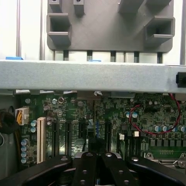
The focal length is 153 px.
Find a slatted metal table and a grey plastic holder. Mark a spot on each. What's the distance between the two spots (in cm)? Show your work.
Slatted metal table: at (4, 31), depth ≈ 25.7 cm
Grey plastic holder: at (109, 23), depth ≈ 25.4 cm
Offset in the image plane ≈ 17.7 cm
Depth offset = 25.7 − 25.4 = 0.3 cm
Total distance = √(offset in the image plane² + depth offset²) = √(17.7² + 0.3²) = 17.7 cm
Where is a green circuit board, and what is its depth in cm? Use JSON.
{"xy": [120, 116], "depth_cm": 24.0}
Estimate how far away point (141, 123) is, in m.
0.240
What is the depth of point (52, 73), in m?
0.087
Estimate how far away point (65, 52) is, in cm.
26.1
